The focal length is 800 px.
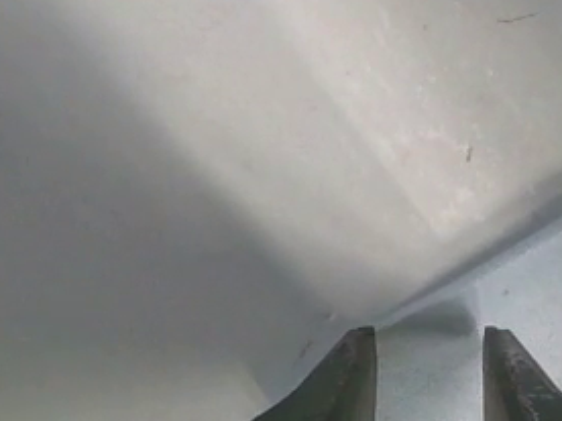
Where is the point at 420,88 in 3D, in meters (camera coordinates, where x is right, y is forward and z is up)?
(0.026, 0.146, 0.023)

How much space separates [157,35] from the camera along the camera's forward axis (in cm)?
14.2

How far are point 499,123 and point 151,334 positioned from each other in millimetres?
75

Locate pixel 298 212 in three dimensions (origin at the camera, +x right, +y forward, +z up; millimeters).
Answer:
(3, 148, 0)

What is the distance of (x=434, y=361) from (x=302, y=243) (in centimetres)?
3.6

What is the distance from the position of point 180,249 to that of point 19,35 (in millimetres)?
44

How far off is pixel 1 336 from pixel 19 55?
0.158 ft

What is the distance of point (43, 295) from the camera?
0.485 feet

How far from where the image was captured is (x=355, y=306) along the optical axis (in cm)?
15.2

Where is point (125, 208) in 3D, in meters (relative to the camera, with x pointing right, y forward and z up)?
(-0.026, 0.146, 0.000)

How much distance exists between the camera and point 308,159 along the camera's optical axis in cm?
14.7

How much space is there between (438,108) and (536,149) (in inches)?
0.83

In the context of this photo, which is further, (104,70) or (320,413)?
(104,70)

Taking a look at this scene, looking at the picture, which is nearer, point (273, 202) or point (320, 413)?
point (320, 413)

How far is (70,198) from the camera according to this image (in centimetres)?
14.5

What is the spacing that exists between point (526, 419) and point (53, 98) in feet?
0.309

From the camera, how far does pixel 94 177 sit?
5.71 inches

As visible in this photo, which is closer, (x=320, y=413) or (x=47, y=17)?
(x=320, y=413)

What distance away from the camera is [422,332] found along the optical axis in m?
0.153

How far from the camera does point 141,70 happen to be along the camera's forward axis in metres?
0.143

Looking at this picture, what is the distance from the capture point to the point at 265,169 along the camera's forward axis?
146mm
